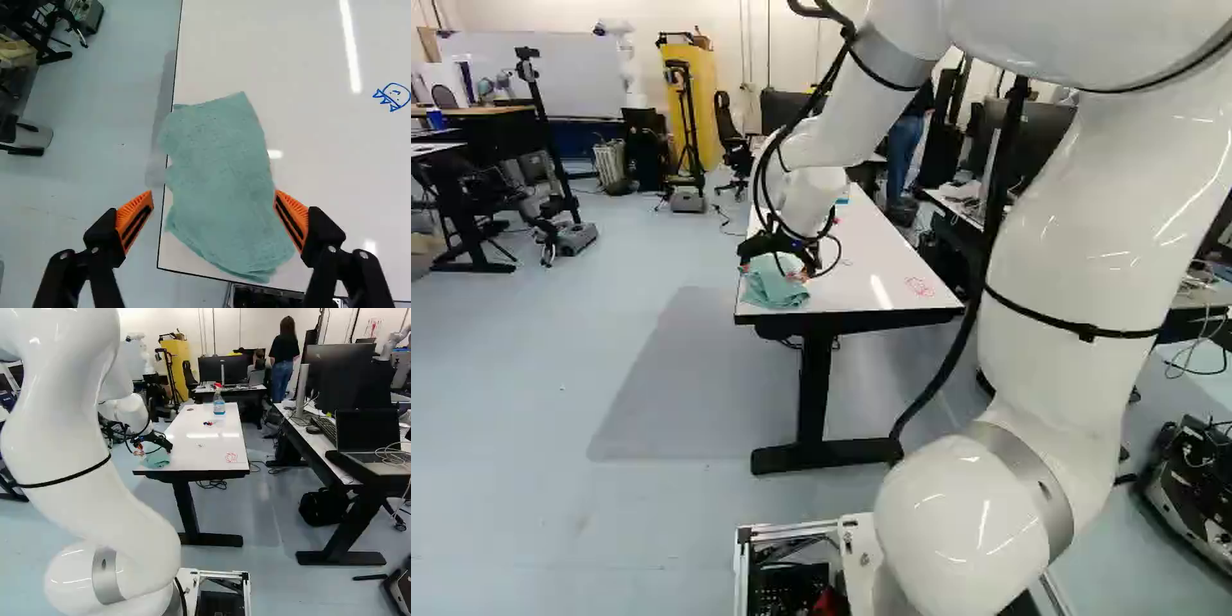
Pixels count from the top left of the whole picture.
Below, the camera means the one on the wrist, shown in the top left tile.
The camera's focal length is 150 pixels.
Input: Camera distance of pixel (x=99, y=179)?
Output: 123.6 centimeters.
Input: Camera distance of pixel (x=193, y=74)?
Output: 28.3 centimeters.
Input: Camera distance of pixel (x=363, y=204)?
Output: 18.5 centimeters.
